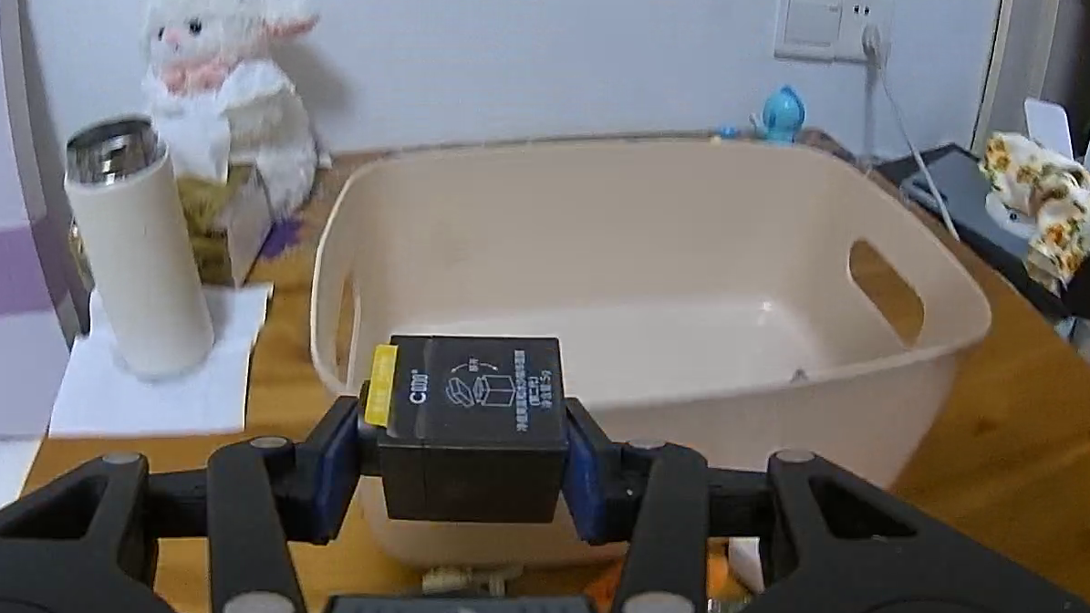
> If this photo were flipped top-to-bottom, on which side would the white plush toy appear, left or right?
Left.
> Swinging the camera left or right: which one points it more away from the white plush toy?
Right.
